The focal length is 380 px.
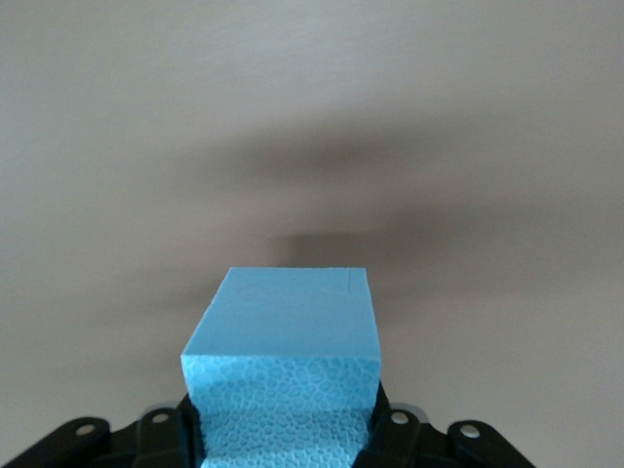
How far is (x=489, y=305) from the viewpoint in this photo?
238 mm

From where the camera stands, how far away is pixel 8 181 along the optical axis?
21.3 centimetres

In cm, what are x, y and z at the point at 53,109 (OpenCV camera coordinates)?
(-13.8, -6.8, 19.7)

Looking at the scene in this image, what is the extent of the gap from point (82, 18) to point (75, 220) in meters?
0.109

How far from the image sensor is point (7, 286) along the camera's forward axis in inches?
9.50

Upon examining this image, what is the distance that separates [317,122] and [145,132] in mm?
92

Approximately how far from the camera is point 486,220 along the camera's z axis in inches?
8.49

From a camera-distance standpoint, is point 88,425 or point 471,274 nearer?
point 88,425

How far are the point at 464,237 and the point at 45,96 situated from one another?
0.240 metres

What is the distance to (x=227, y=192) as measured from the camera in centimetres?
21.3

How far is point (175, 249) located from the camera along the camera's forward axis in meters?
0.228

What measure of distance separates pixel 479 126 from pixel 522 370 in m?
0.172

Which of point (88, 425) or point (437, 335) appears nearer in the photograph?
point (88, 425)

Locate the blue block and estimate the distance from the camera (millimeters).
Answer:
(288, 332), 125 millimeters

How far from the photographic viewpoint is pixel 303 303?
0.463 ft

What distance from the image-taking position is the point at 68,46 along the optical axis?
18.5cm

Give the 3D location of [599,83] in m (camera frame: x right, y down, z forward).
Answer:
(0.141, -0.077, 0.186)

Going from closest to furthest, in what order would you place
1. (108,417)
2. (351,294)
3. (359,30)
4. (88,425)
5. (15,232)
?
(88,425) < (351,294) < (359,30) < (15,232) < (108,417)
